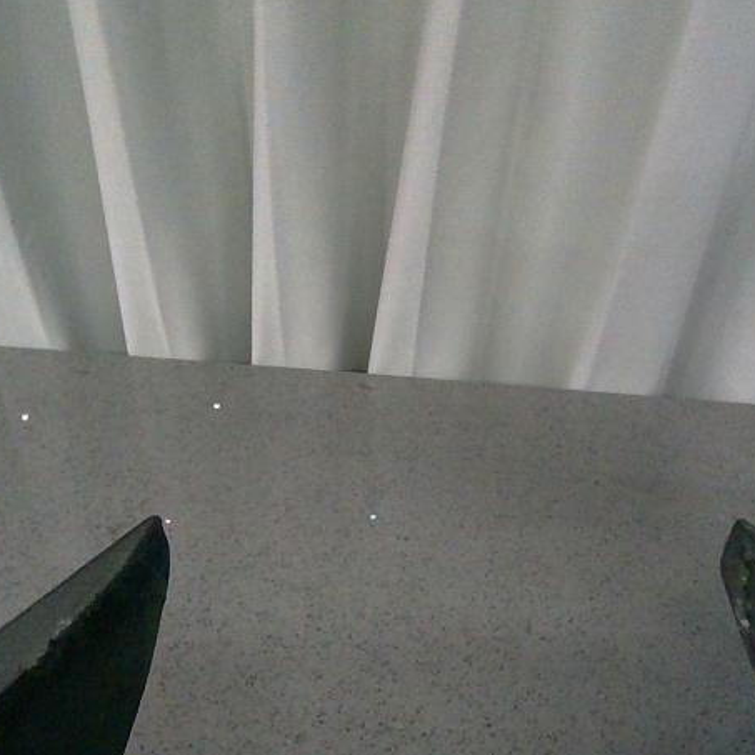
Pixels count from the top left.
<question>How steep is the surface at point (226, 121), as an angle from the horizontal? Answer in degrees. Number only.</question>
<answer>88</answer>
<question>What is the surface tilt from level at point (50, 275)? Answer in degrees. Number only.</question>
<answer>87</answer>
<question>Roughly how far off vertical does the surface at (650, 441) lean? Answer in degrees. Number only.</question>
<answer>90</answer>
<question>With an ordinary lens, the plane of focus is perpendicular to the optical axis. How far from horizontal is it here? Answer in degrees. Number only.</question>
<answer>59</answer>
